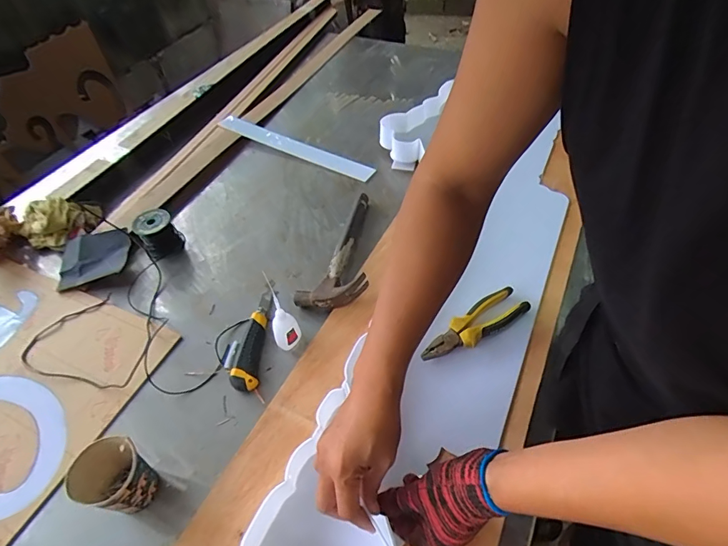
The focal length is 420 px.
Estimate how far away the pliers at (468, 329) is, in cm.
65.0
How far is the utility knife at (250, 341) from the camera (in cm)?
69.2
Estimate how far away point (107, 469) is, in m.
0.488
